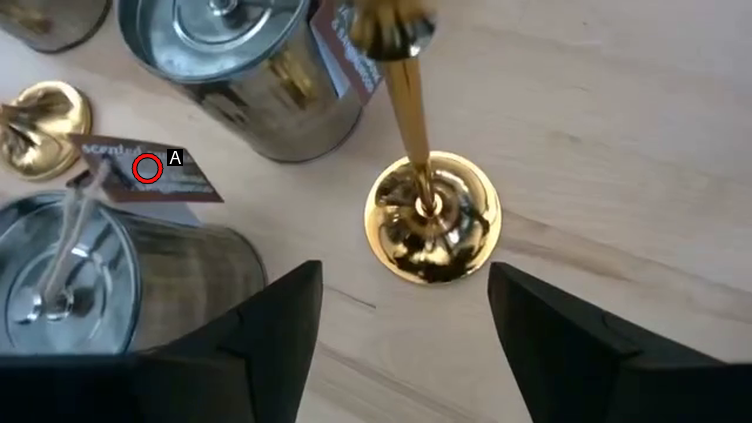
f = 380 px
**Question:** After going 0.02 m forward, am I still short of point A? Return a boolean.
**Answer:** True

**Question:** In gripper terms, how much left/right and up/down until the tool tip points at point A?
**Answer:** That's 0.097 m left and 0.020 m up.

